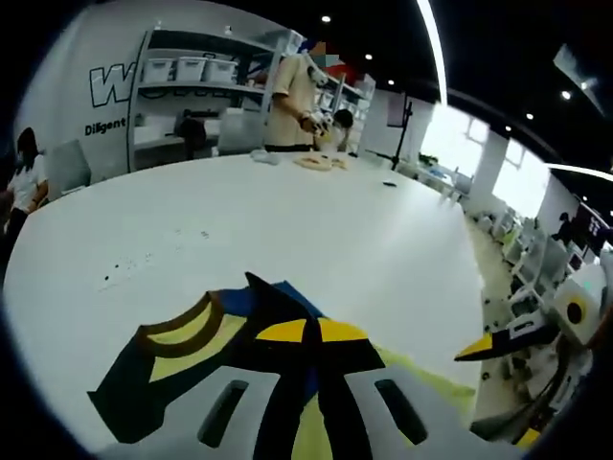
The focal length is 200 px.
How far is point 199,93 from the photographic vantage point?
1.82 metres

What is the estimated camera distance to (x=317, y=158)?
1175mm

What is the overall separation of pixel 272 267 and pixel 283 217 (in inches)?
7.40

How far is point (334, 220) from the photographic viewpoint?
0.55 meters

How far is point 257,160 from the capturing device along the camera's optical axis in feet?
3.04

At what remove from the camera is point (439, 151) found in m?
4.40

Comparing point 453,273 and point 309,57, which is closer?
point 453,273

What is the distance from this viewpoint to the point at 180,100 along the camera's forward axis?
1663mm

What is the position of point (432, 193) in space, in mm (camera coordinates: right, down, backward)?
(914, -278, -1328)

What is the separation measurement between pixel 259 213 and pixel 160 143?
1.61 meters

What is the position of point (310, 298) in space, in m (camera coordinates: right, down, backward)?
(-0.001, 0.107, -0.306)

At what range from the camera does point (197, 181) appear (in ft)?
1.95

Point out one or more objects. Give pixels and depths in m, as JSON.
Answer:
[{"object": "collar", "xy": [177, 332], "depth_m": 0.192}]

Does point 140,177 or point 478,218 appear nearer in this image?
point 140,177

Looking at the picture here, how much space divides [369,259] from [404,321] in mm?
166

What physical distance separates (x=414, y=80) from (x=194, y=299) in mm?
6016

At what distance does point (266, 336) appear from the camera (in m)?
0.08

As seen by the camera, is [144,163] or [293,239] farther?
[144,163]
